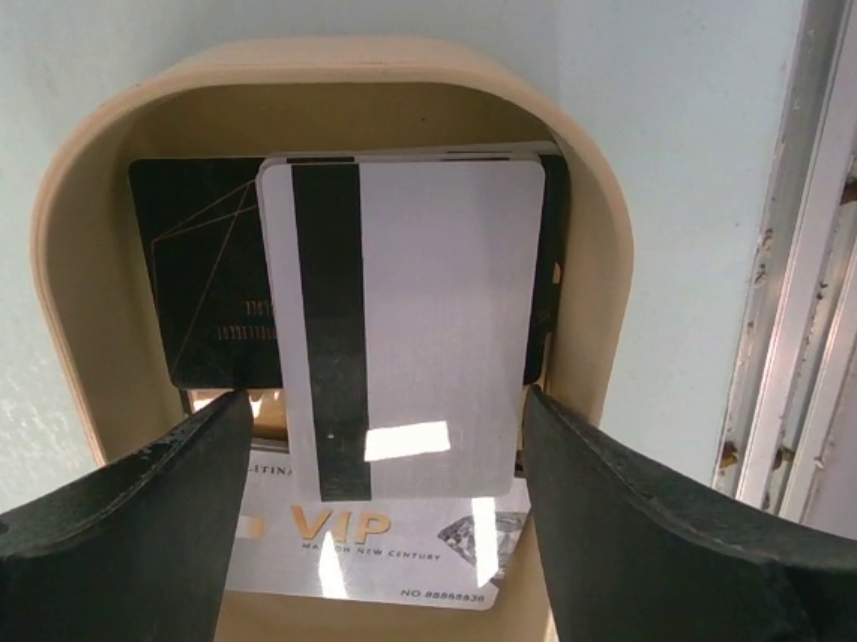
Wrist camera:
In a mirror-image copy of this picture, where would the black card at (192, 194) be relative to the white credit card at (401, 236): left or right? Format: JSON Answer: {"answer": "right"}
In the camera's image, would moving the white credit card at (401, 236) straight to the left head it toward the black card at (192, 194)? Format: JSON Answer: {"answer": "yes"}
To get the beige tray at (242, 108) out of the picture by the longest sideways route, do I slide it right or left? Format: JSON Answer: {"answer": "right"}
